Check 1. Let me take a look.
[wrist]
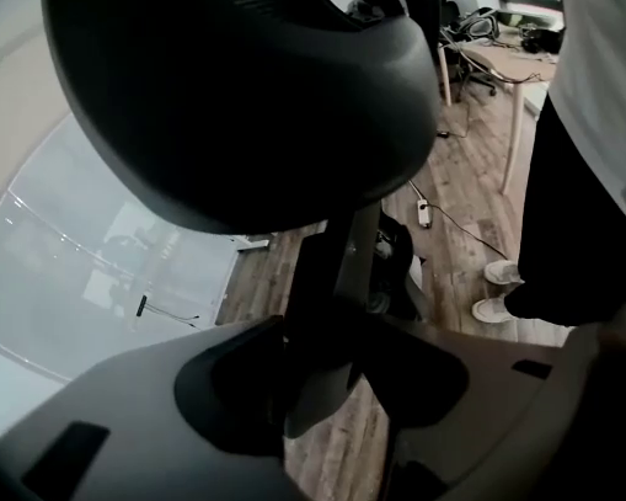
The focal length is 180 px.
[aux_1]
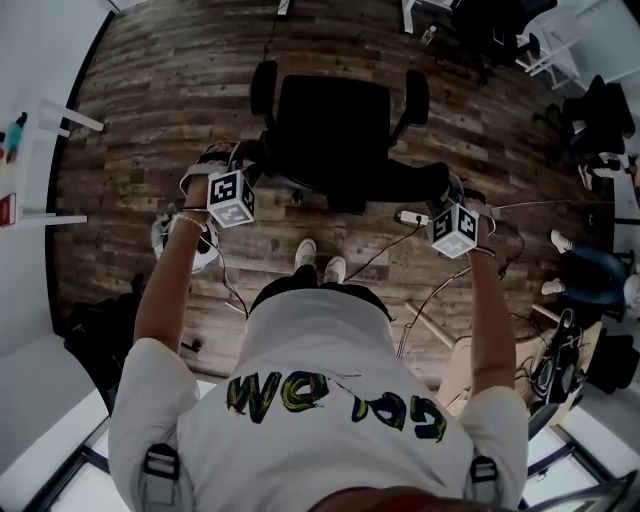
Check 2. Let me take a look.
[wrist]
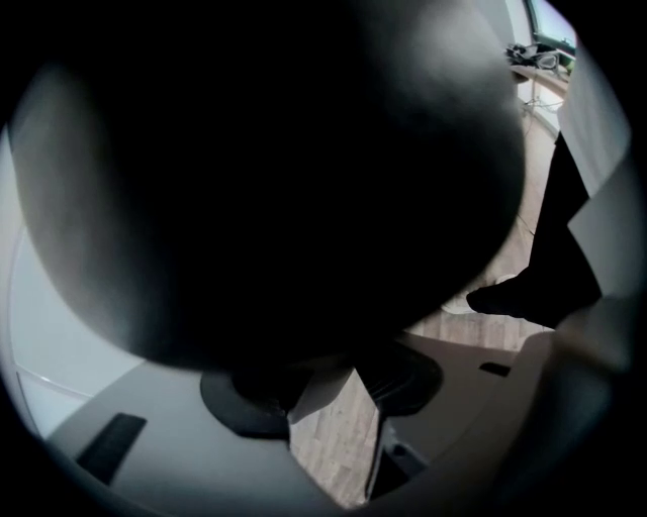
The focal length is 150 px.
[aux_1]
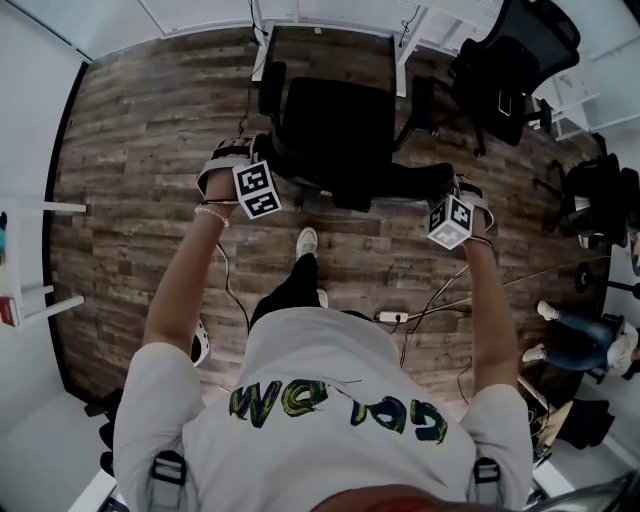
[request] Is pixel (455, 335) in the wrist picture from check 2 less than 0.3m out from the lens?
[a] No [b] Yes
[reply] a
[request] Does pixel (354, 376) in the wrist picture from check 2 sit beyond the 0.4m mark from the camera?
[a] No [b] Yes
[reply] b
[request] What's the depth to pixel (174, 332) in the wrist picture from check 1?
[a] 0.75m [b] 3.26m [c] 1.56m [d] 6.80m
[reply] c
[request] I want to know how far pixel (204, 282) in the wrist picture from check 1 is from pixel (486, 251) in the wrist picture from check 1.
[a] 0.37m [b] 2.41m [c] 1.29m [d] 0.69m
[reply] b
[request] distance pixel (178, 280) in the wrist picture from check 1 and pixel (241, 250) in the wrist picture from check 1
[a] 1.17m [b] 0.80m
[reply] b
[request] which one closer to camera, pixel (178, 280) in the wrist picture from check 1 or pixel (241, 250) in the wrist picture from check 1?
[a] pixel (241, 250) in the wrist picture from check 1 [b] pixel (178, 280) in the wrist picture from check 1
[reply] b
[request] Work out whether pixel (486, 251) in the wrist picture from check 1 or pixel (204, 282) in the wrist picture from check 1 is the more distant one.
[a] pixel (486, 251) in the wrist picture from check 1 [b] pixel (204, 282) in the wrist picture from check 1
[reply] b
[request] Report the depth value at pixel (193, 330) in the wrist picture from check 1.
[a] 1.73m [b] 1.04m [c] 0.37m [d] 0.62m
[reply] a
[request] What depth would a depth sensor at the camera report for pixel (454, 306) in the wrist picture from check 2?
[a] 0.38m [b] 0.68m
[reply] b
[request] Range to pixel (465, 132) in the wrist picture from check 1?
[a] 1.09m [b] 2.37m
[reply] a
